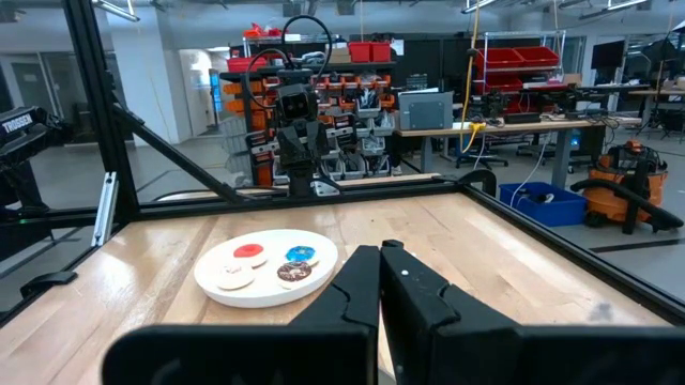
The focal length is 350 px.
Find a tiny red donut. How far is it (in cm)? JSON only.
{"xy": [248, 250], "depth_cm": 50.7}
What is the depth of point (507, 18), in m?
4.868
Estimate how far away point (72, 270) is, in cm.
52.4
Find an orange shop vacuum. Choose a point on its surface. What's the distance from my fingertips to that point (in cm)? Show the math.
Where the fingertips would meet: at (378, 252), depth ≈ 10.9 cm
Orange shop vacuum: at (622, 187), depth ≈ 223.4 cm
Forward = object depth - fingertip depth = 223.4 - 10.9 = 212.5 cm
Right of the fingertips ≈ 179.8 cm
Down from the fingertips ≈ -6.0 cm
Total distance = √(forward² + right² + down²) = √(212.5² + 179.8² + (-6.0)²) = 278.4 cm
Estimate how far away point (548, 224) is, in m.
2.419
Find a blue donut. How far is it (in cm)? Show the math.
Location: (301, 252)
Opposite edges: (287, 253), (314, 253)
Span in pixels = 314 - 287 = 27 px
Real span ≈ 3.9 cm
Depth = focal length · real span / span in pixels = 350 · 3.9 / 27 = 50.6 cm
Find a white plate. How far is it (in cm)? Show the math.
Location: (262, 294)
Opposite edges: (196, 280), (338, 256)
Span in pixels = √((338 - 196)² + (280 - 256)²) = 144 px
Real span ≈ 18.7 cm
Depth = focal length · real span / span in pixels = 350 · 18.7 / 144 = 45.5 cm
